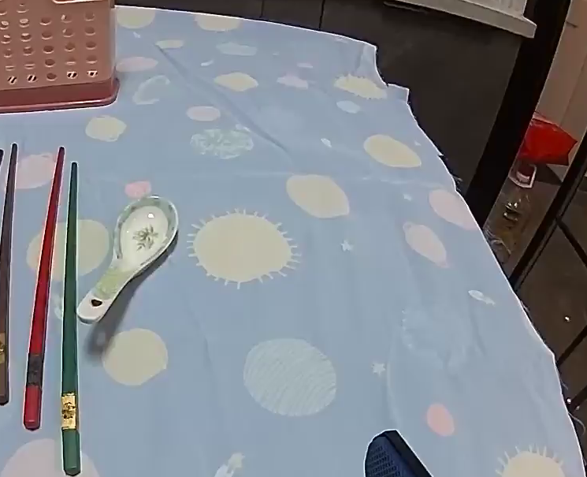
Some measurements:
Report the depth value at the surface at 91,187. In mm, please. No need to be exact.
Answer:
325 millimeters
Please compute the straight-line distance between the surface at 73,297 and the surface at 91,187. In mm, please. No need to be exact.
Answer:
104 millimeters
What's the range from the camera to the surface at 73,297? In mm, please. No need to be exact.
Answer:
250 millimeters
What is the distance between the camera and the surface at 388,170? In mm, please. No need to be exact.
Answer:
418 millimeters
What's the depth of the surface at 562,416 in this frame? In mm, please. No need to be exact.
Answer:
262 millimeters
